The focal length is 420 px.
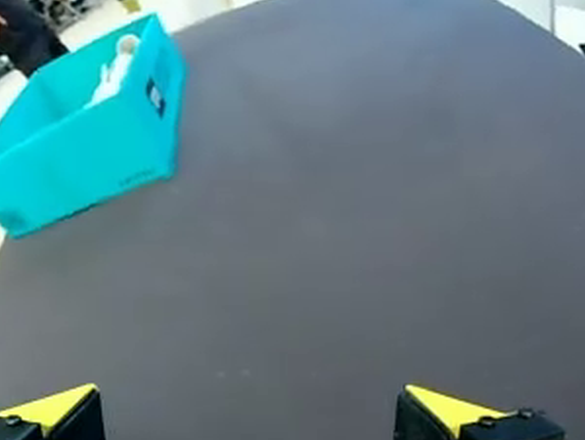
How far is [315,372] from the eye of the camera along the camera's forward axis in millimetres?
304

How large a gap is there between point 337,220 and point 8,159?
43.1 cm

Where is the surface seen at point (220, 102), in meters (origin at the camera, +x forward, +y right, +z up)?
(0.632, -0.112, 0.187)

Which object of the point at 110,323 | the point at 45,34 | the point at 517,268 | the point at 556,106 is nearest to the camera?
the point at 517,268

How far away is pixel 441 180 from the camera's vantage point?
40.0cm

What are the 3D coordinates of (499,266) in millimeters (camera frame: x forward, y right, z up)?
(319, 177, -38)

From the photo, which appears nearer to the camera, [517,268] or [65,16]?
[517,268]

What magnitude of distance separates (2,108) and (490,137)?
213.71 inches

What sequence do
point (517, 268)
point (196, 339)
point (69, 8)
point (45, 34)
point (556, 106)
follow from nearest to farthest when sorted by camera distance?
point (517, 268) < point (196, 339) < point (556, 106) < point (45, 34) < point (69, 8)

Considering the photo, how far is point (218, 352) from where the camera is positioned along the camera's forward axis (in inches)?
13.31

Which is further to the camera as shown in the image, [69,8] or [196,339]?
[69,8]

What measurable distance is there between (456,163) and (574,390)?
0.837 ft

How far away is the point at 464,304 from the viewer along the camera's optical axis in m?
0.307

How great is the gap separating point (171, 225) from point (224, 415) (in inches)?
9.44

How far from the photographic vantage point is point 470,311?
11.86 inches

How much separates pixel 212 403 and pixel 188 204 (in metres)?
0.249

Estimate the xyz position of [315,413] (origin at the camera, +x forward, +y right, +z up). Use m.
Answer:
(0.281, 0.020, -0.142)

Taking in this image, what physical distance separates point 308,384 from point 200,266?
171mm

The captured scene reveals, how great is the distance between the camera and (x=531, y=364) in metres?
0.257

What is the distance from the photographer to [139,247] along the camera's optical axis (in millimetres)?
454

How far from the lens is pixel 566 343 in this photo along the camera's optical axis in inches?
10.13

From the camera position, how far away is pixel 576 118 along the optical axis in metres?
0.406
